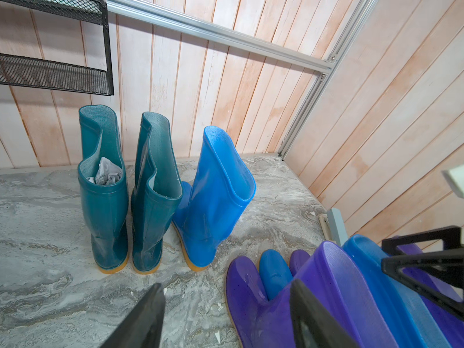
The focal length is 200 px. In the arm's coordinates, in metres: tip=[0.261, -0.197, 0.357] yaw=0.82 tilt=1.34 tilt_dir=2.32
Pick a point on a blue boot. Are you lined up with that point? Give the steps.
Blue boot: at (213, 202)
Spot straight below the gripper: below the picture
Gap right in the picture ~ 0.016 m
Gap up in the picture ~ 0.176 m
Picture right, in the arm's axes = (cos(yaw), sin(yaw)) = (cos(0.82), sin(0.82)) = (0.682, 0.731)
Picture up, in the arm's axes = (-sin(yaw), cos(yaw)) = (-0.731, 0.682)
Move = gap right * picture right + gap up * picture up = 0.016 * (0.682, 0.731) + 0.176 * (-0.731, 0.682) = (-0.118, 0.132) m
Target = tip + move = (0.261, -0.197) + (-0.118, 0.132) = (0.143, -0.065) m
Distance to move = sqrt((-0.118)**2 + 0.132**2) = 0.177 m
Lined up (within 0.02 m)? 0.177 >= 0.02, so no
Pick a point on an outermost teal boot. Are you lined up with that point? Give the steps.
Outermost teal boot: at (103, 199)
Spot straight below the gripper: below the picture
Gap right in the picture ~ -0.120 m
Gap up in the picture ~ 0.117 m
Picture right, in the arm's axes = (cos(yaw), sin(yaw)) = (cos(0.82), sin(0.82)) = (0.682, 0.731)
Picture up, in the arm's axes = (-sin(yaw), cos(yaw)) = (-0.731, 0.682)
Move = gap right * picture right + gap up * picture up = -0.120 * (0.682, 0.731) + 0.117 * (-0.731, 0.682) = (-0.167, -0.008) m
Target = tip + move = (0.261, -0.197) + (-0.167, -0.008) = (0.094, -0.205) m
Distance to move = sqrt((-0.167)**2 + (-0.008)**2) = 0.167 m
Lined up (within 0.02 m)? 0.167 >= 0.02, so no
